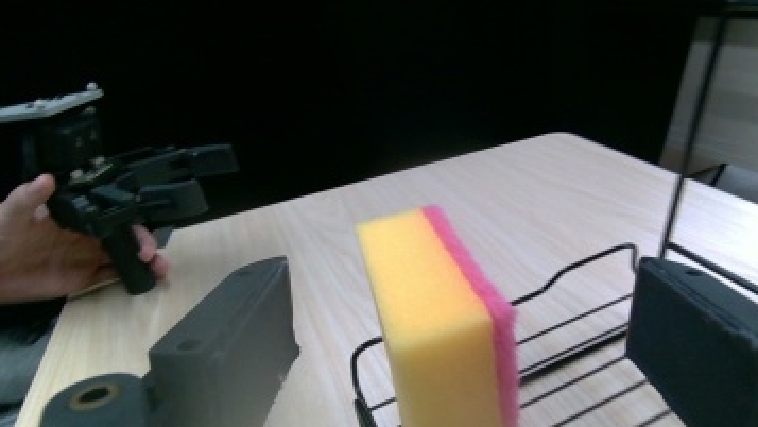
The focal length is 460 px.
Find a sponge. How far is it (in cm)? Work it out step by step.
Location: (438, 362)
Endpoints: (392, 376), (514, 347)
Size in pixels = √((514 - 392)² + (376 - 347)²) = 125 px
True size ≈ 3.0 cm
Depth = focal length × true size / size in pixels = 460 × 3.0 / 125 = 11.0 cm
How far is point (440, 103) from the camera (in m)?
0.89
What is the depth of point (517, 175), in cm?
52.4
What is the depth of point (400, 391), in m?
0.11
